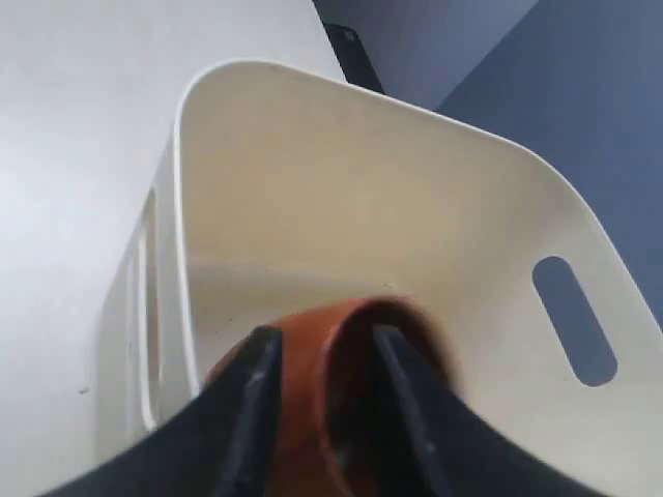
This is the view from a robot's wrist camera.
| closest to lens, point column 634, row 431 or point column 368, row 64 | point column 634, row 431 |
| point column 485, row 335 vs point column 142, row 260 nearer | point column 142, row 260 |
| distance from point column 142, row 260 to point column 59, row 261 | 9.1 centimeters |
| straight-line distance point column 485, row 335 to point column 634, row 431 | 10.0 centimeters |
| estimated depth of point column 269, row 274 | 31.7 centimeters |
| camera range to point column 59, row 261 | 25.9 centimeters |
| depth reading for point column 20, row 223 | 25.9 centimeters |
